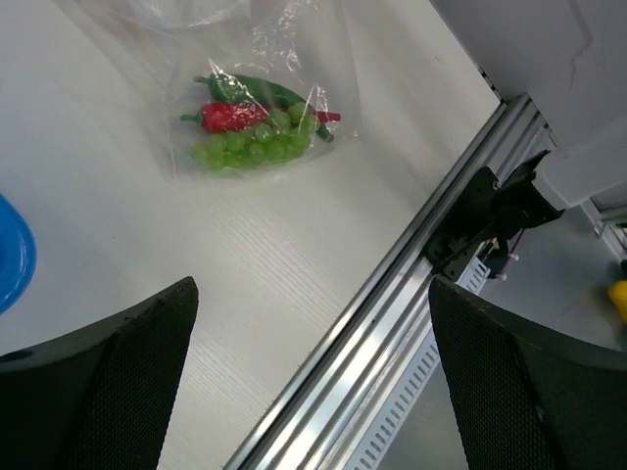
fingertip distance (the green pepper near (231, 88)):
35.5 cm
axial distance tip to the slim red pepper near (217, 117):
28.2 cm
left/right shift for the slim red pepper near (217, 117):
left: 10.5 cm
